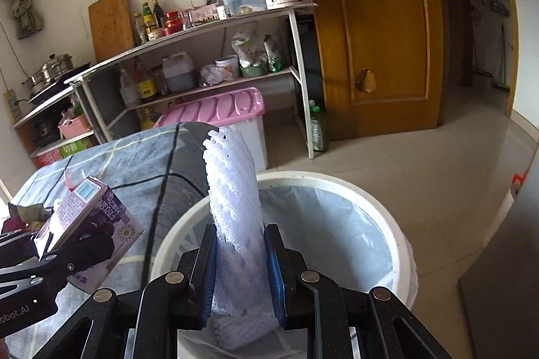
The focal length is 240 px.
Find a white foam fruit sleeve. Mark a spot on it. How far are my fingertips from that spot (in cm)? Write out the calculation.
Where the fingertips would meet: pixel (241, 238), depth ≈ 12.9 cm
White foam fruit sleeve: pixel (241, 280), depth ≈ 9.6 cm
Ahead = object depth - fingertip depth = 9.6 - 12.9 = -3.3 cm
Right of the fingertips ≈ 0.0 cm
Down from the fingertips ≈ 1.0 cm
Distance = √(ahead² + right² + down²) = √((-3.3)² + 0.0² + 1.0²) = 3.4 cm
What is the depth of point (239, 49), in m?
1.053
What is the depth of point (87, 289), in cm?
12.9
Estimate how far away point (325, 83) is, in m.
1.052
